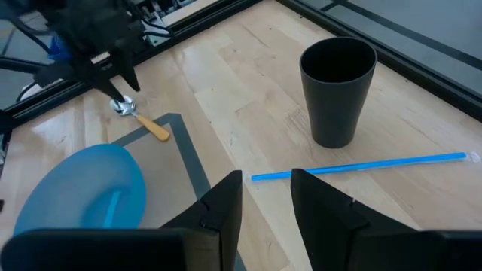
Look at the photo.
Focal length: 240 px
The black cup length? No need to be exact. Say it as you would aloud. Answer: Thirteen centimetres
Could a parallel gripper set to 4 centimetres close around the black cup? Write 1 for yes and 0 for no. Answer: 0
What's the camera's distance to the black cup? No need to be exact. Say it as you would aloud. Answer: Twenty-nine centimetres
